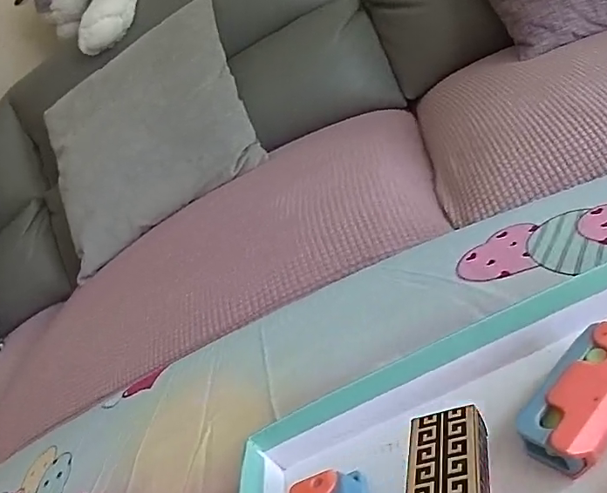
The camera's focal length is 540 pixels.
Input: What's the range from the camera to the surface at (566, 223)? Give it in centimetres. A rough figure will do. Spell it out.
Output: thirty-three centimetres
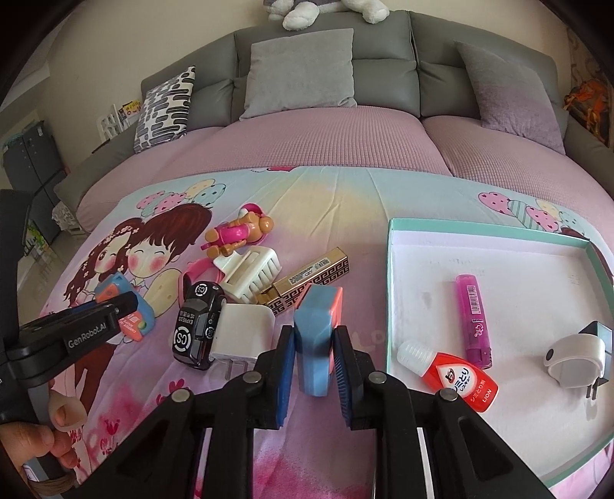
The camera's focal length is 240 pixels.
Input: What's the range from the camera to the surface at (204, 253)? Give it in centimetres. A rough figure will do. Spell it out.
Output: twenty-five centimetres
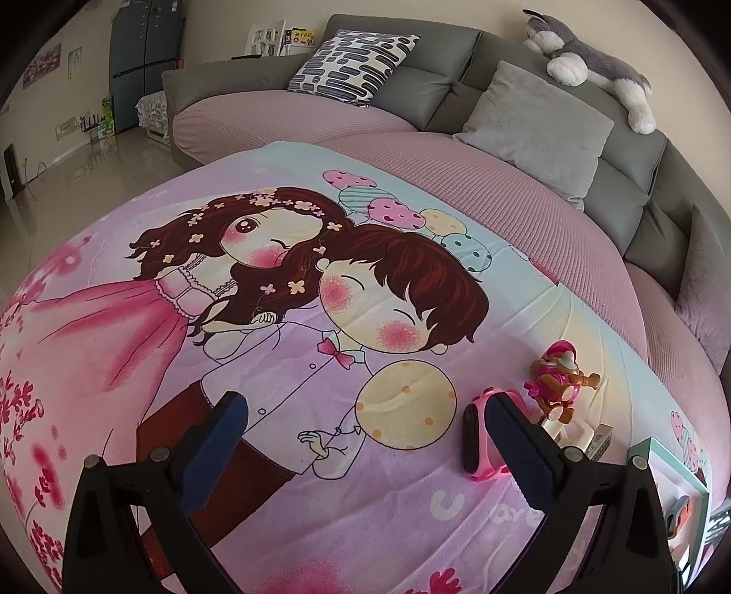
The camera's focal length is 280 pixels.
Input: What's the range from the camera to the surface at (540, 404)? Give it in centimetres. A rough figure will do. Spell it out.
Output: fifteen centimetres
